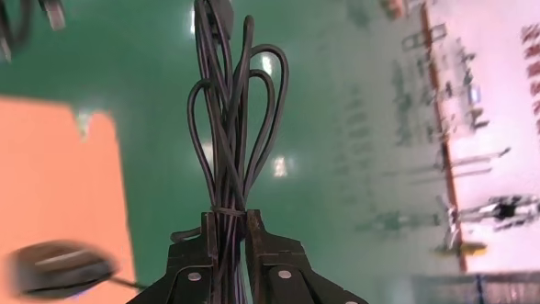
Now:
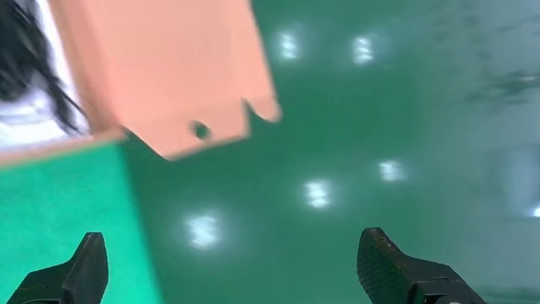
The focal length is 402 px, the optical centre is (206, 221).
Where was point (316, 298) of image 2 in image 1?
out of view
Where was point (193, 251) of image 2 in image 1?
out of view
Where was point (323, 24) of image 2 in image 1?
hidden
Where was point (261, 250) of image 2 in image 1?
out of view
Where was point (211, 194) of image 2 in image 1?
out of view
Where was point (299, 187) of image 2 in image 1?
out of view
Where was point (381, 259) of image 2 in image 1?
on the gripper
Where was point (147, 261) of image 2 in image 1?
out of view
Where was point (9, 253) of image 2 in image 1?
out of view
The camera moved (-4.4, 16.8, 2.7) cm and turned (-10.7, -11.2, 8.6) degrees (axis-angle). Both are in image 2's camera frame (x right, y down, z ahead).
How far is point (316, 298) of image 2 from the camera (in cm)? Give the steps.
Same point in image 1: out of view, so can't triangulate
Estimated depth ≈ 63.5 cm
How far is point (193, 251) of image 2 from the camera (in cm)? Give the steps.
Same point in image 1: out of view, so can't triangulate
Estimated depth ≈ 53.4 cm
